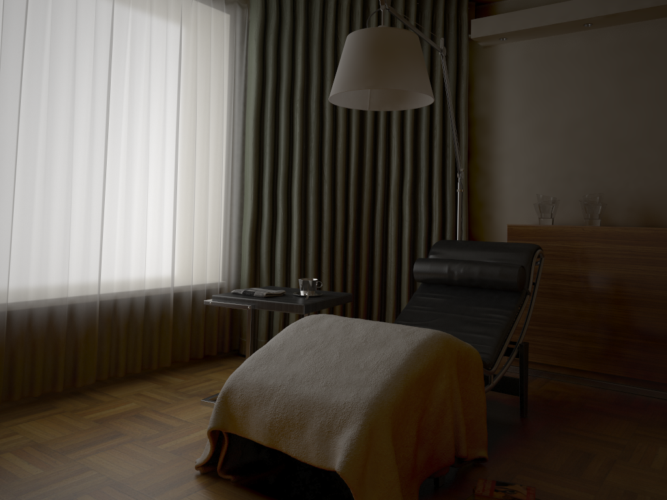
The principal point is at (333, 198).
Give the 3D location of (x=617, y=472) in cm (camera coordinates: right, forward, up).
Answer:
(103, 210, -100)

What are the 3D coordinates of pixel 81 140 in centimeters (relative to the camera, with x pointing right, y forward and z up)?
(-127, 290, 29)

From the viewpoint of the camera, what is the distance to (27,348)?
2.67m

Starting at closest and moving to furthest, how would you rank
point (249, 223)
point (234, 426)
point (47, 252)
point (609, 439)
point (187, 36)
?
point (234, 426) < point (609, 439) < point (47, 252) < point (187, 36) < point (249, 223)

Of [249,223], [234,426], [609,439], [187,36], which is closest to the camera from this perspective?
[234,426]

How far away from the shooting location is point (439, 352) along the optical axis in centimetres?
196

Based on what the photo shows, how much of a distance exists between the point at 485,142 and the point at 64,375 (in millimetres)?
3003

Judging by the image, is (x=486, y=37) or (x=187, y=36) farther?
(x=486, y=37)

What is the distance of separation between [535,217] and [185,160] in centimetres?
231

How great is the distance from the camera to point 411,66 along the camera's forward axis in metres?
2.30

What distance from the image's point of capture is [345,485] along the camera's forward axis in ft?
6.38

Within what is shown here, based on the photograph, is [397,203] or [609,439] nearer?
[609,439]

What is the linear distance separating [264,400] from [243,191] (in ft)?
6.90

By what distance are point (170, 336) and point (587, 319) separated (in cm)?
236

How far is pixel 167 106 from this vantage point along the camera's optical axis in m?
3.30

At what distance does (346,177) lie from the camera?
3902 mm

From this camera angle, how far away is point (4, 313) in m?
2.56

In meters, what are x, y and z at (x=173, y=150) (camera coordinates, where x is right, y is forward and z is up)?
(-0.92, 3.32, 0.28)

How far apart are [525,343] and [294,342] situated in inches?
48.0

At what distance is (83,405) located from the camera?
269 centimetres

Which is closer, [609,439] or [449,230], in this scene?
[609,439]

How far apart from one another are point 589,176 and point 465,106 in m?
0.92

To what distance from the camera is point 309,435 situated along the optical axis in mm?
1706
